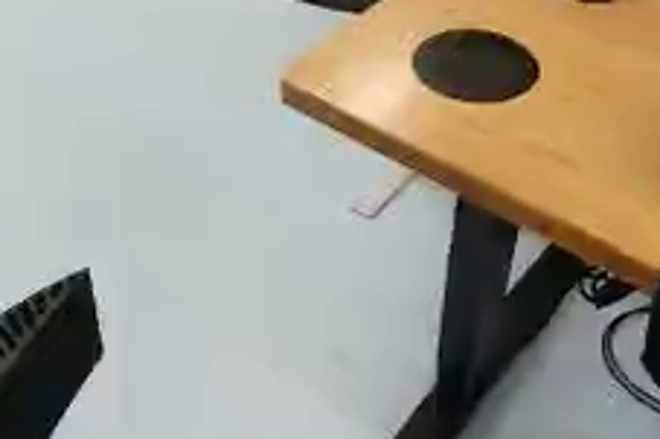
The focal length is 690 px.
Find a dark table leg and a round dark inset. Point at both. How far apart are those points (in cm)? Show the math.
Dark table leg: at (481, 359), depth ≈ 98.7 cm
Round dark inset: at (469, 62), depth ≈ 51.6 cm
Difference in the image plane ≈ 38.3 cm
Depth difference = 98.7 - 51.6 = 47.1 cm
Straight-line distance = √(difference in the image plane² + depth difference²) = √(38.3² + 47.1²) = 60.7 cm
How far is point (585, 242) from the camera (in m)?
0.40
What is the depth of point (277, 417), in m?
1.02
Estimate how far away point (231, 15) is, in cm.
187.1
